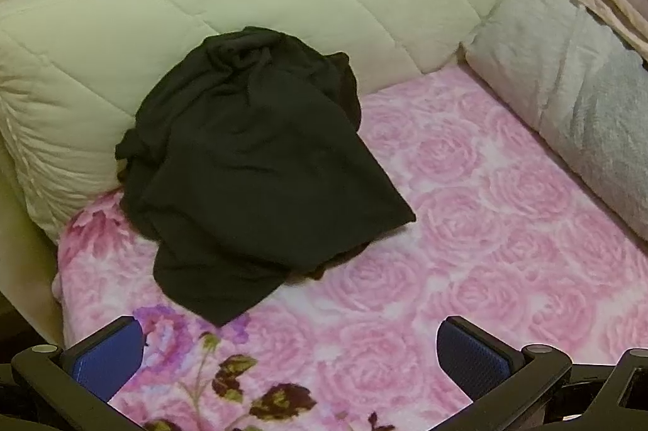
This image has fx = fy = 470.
Input: Is the dark garment seen at x=250, y=176 too wide for the robot's fingers, which open to 200 millimeters? (Y/N)
Output: Y
Input: For horizontal centring in the photo, must the grey pillow seen at x=621, y=128 travel left or right?
Output: Left
Input: Pretend the robot grabs the grey pillow seen at x=621, y=128 and brings it to the dark garment seen at x=250, y=176. Does the gripper carry it left or right in the frame?
Output: Left
